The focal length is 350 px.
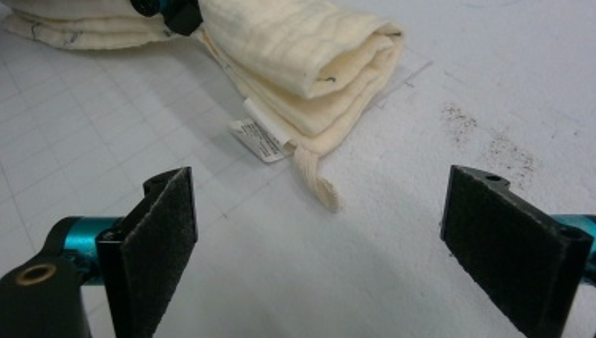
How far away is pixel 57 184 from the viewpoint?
0.531 ft

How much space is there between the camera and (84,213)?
5.93 inches

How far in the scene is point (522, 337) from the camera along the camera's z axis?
11.5 cm

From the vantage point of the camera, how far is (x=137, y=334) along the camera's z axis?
2.54 inches

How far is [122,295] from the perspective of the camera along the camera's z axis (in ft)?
0.20

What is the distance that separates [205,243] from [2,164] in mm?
125

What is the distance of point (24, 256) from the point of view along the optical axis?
0.14m

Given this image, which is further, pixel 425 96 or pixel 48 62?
pixel 48 62

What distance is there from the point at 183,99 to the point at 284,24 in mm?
76

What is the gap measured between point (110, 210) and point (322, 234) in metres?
0.10

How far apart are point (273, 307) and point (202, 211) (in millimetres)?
53

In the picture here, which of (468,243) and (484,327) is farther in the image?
(484,327)

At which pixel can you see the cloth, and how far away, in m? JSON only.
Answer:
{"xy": [297, 45], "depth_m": 0.142}

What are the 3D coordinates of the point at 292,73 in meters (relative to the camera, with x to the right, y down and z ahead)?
(-0.002, -0.039, 0.141)

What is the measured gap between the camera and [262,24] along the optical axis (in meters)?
0.15

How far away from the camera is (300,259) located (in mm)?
136

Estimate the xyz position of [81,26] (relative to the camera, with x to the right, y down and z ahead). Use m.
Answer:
(-0.137, -0.090, 0.211)
